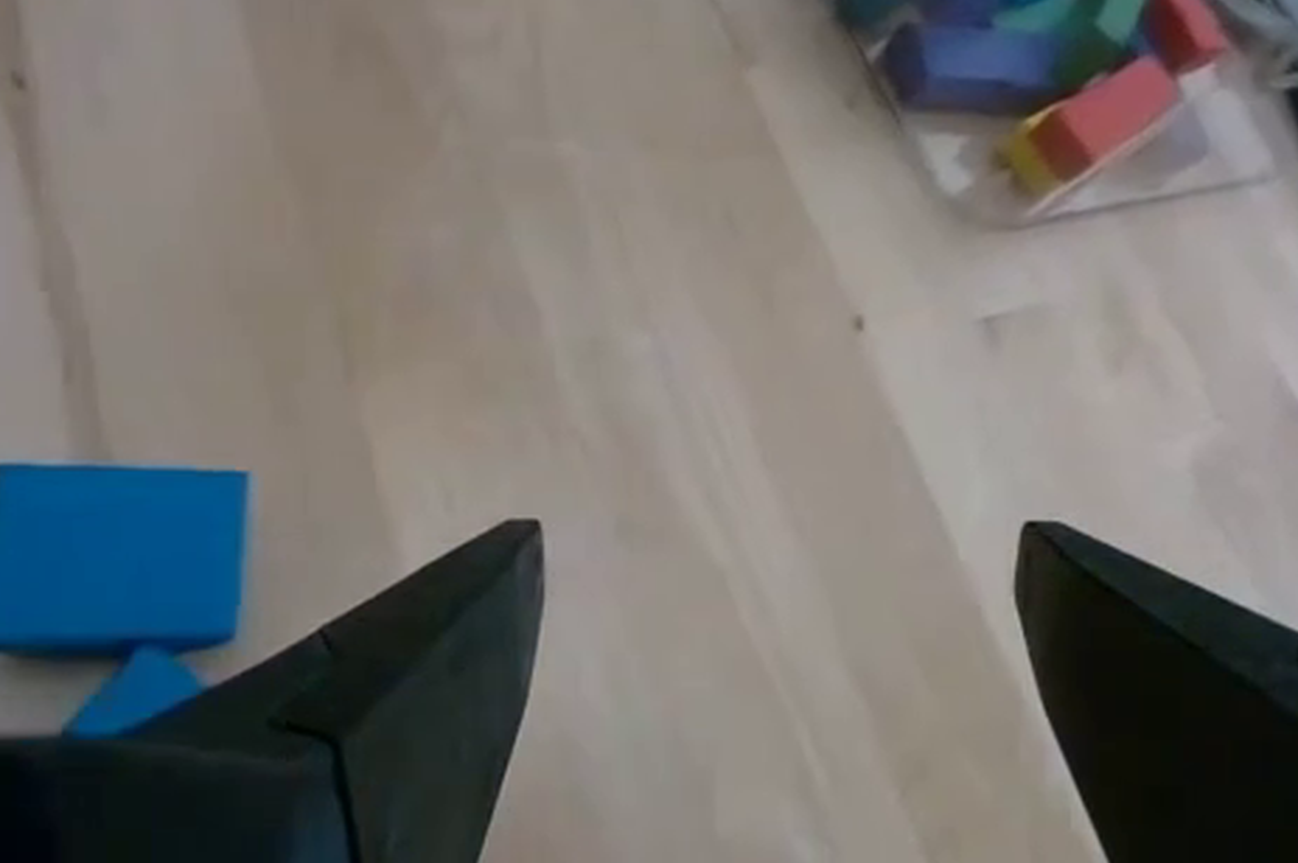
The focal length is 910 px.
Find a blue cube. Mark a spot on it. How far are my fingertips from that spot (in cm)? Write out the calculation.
Where the fingertips would meet: pixel (788, 550), depth ≈ 10.9 cm
Blue cube: pixel (113, 542), depth ≈ 14.9 cm
Ahead = object depth − fingertip depth = 14.9 − 10.9 = 4.0 cm
Right of the fingertips ≈ -10.8 cm
Down from the fingertips ≈ 0.6 cm
Distance = √(ahead² + right² + down²) = √(4.0² + (-10.8)² + 0.6²) = 11.5 cm
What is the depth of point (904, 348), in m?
0.267
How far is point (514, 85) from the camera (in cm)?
24.7
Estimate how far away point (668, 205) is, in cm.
25.2
